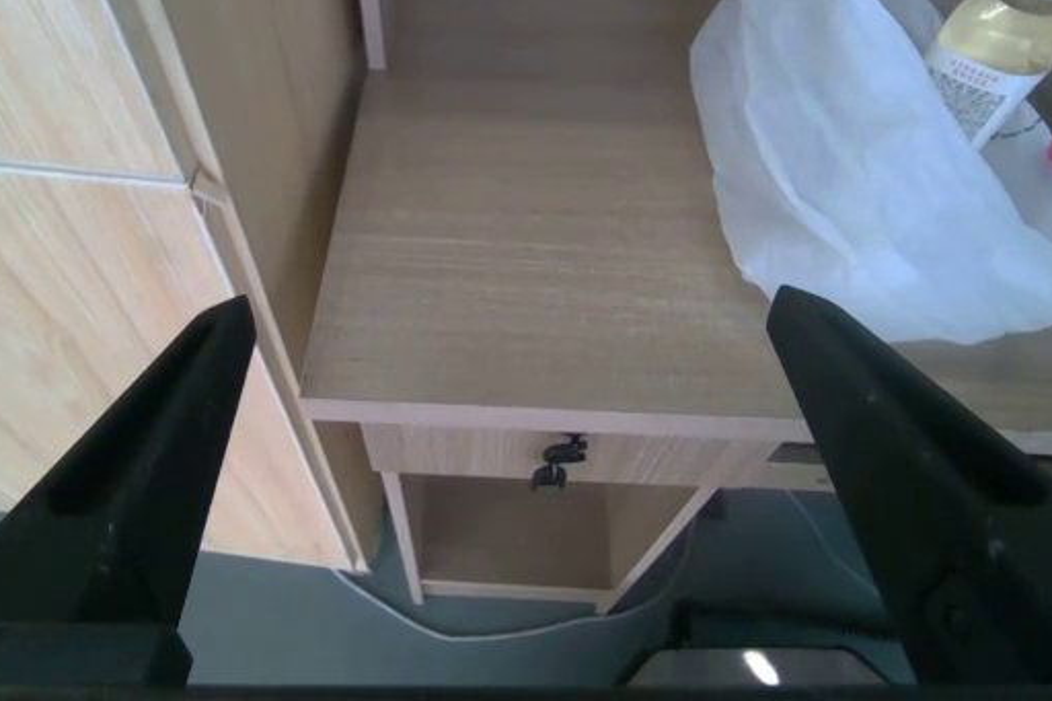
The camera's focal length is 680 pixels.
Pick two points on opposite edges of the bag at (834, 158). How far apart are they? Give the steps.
Actual span ≈ 21.7 cm
Endpoints: (714, 184), (1038, 115)
Span in the image = √((1038 - 714)² + (184 - 115)²) = 331 px
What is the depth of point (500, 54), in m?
0.589
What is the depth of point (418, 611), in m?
1.005
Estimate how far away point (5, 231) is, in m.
0.404
